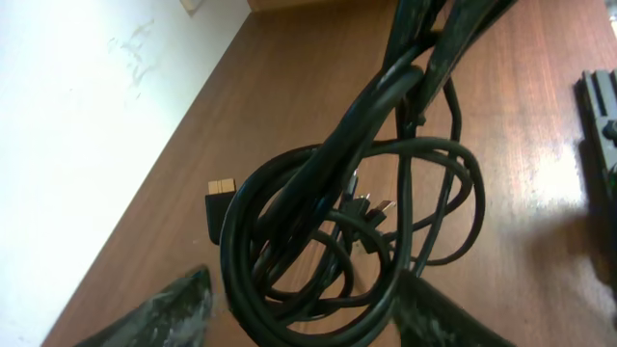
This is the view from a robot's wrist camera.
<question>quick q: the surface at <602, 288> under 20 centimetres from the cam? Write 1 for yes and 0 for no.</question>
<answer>0</answer>
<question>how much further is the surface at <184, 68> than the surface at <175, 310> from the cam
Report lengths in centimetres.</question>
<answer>65.1 centimetres</answer>
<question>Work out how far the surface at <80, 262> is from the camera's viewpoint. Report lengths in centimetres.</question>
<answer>54.1 centimetres</answer>
